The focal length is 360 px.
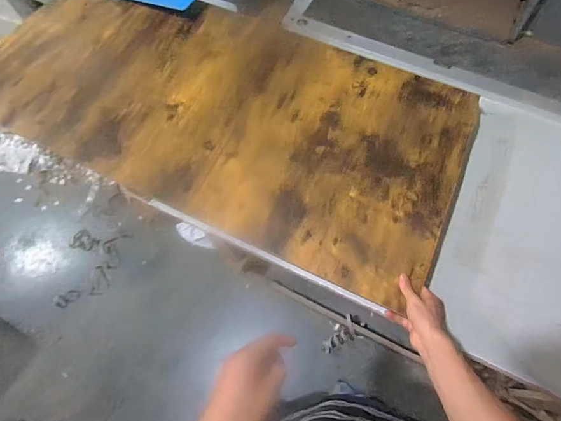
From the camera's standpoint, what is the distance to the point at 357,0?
2.100m

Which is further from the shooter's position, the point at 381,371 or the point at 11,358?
the point at 11,358

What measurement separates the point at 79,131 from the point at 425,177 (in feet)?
2.651

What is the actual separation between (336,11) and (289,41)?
60.59 inches

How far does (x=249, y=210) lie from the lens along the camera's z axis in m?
0.782

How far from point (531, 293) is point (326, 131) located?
615 mm

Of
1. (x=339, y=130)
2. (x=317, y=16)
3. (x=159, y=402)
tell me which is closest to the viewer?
(x=339, y=130)

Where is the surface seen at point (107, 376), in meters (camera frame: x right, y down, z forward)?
(-0.657, 0.637, 1.604)

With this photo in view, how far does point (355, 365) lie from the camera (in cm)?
146.6

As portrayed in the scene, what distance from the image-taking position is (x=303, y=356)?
5.138ft

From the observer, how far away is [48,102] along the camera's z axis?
94.3 centimetres

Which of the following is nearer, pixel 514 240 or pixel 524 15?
pixel 514 240

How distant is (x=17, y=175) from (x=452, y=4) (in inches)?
97.00

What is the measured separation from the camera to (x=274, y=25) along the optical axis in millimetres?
981

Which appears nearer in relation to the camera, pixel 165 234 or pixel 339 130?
pixel 339 130

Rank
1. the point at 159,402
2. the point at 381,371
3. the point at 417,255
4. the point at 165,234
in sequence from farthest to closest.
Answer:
the point at 165,234
the point at 159,402
the point at 381,371
the point at 417,255

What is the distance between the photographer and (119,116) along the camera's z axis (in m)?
0.904

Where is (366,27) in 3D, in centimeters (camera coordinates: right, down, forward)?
(56.5, -119.5, 220.9)

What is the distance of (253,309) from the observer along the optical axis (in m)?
1.676

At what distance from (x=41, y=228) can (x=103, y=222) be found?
0.907 feet

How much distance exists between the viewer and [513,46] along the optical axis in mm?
2012

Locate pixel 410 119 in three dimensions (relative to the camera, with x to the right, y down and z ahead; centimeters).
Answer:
(31.2, -21.5, 81.5)

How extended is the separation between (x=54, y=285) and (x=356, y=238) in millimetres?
1486
